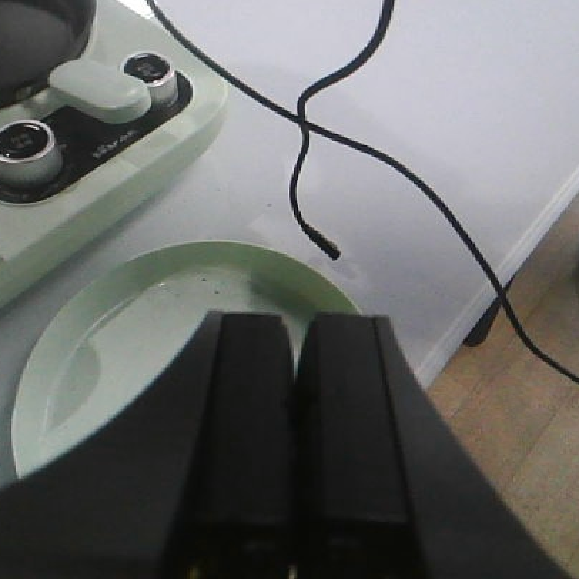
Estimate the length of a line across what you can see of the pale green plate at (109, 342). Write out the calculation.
Real span: about 16.3 cm
Edge pixels: (17, 395), (304, 265)
Span in pixels = sqrt((304 - 17)^2 + (395 - 265)^2) = 315 px
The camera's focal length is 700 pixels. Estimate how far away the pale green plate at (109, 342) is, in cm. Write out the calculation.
Depth = focal length * real span / span in pixels = 700 * 16.3 / 315 = 36.2 cm
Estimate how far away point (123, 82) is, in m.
0.371
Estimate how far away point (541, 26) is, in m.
0.599
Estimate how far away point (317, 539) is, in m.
0.072
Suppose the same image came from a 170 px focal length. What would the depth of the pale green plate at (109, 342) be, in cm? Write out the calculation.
Depth = focal length * real span / span in pixels = 170 * 16.3 / 315 = 8.8 cm
